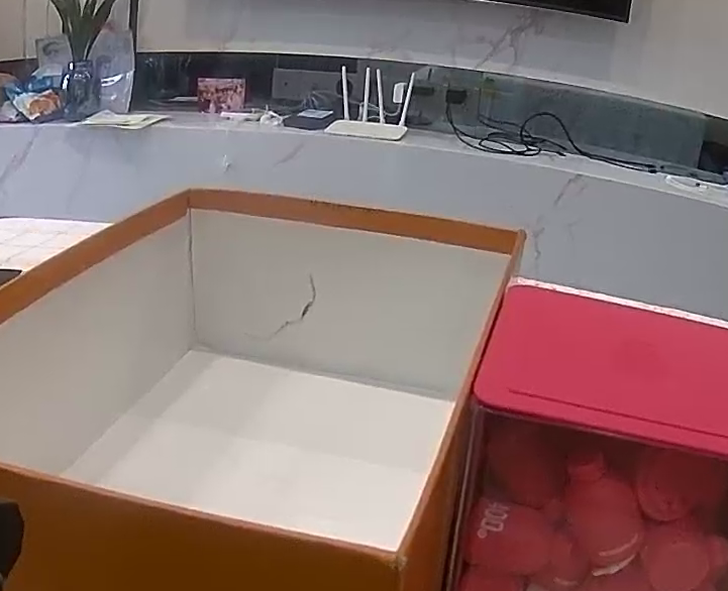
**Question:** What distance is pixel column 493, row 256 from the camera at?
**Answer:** About 40.5 cm.

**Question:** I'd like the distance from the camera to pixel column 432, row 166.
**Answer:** About 172.3 cm.

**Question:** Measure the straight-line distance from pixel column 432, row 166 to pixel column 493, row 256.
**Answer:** About 134.9 cm.

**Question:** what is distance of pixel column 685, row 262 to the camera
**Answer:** About 162.0 cm.

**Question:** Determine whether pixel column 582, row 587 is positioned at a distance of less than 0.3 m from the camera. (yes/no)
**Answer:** Yes.

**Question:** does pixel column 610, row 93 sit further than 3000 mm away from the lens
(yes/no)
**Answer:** No.

